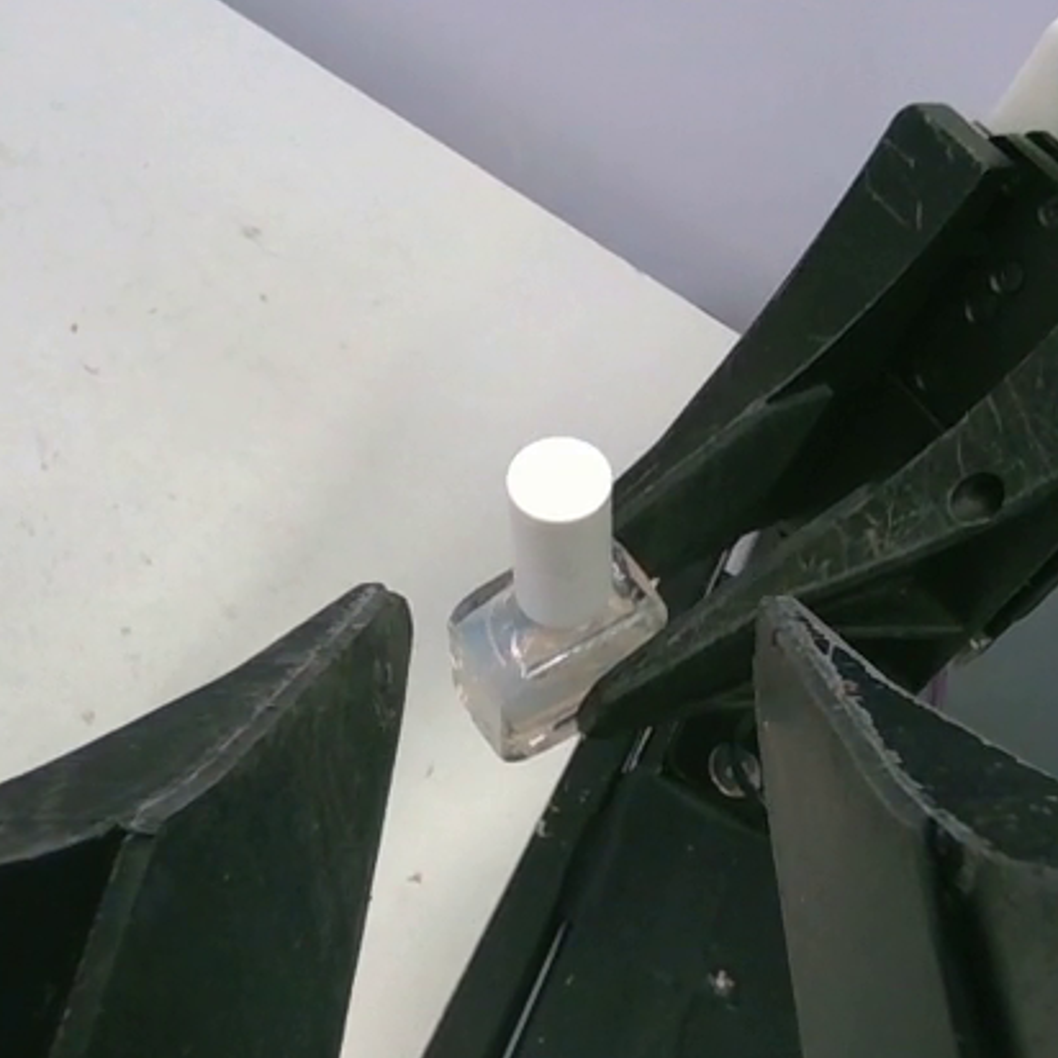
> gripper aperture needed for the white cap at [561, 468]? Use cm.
1.5 centimeters
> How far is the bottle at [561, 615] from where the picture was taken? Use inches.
I'd estimate 7.1 inches.
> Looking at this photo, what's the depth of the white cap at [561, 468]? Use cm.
Somewhere near 16.0 centimeters.
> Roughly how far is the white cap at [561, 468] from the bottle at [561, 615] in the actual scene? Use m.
~0.030 meters
